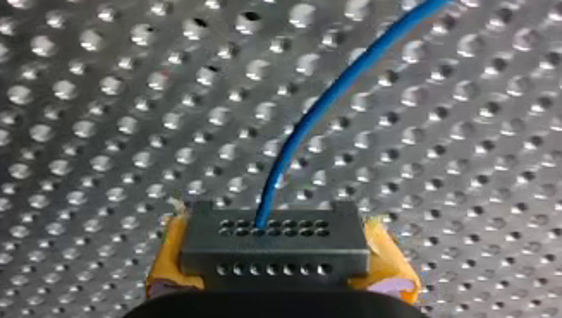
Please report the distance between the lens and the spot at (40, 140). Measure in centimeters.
22.8 cm.
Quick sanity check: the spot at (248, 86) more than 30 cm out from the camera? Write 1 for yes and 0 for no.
0
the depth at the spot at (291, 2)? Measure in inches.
7.3 in.
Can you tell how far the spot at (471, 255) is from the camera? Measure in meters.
0.273 m.
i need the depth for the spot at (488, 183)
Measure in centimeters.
24.0 cm.
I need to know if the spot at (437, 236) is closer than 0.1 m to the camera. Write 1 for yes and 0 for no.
0
